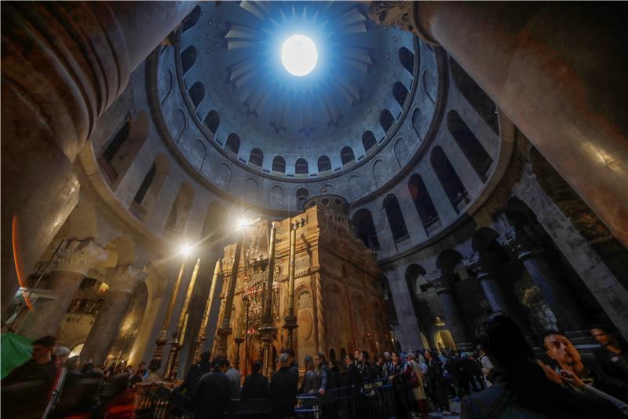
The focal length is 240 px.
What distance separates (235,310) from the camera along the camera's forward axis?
27.9ft

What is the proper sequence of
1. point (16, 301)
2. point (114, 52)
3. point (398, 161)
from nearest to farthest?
point (114, 52)
point (16, 301)
point (398, 161)

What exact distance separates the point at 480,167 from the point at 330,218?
8.74 metres

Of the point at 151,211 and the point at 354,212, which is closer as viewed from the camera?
the point at 151,211

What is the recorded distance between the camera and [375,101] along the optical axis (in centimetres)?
2061

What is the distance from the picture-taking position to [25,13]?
50.1 inches

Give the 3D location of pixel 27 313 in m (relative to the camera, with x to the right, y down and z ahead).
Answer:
(-10.68, 3.86, 8.78)

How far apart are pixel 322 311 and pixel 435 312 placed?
39.5 feet

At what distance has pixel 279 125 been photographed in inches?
942

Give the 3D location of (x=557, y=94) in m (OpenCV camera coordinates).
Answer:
(2.00, -0.94, 1.93)

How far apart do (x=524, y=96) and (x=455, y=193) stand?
13970 mm

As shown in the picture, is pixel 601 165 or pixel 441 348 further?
pixel 441 348

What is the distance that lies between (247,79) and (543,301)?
974 inches

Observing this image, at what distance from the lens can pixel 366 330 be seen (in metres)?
8.63

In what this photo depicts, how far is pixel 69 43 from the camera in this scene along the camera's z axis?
1.45 metres

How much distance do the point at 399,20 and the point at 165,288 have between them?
47.4 feet

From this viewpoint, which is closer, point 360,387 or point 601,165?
point 601,165

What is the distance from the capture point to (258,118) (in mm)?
22516

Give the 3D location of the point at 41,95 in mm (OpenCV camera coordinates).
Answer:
(-1531, -639, 1323)

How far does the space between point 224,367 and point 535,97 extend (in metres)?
5.35

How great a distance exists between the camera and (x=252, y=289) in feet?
26.6

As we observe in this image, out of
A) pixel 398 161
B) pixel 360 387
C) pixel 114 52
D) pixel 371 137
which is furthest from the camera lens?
pixel 371 137

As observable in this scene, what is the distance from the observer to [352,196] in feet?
64.3
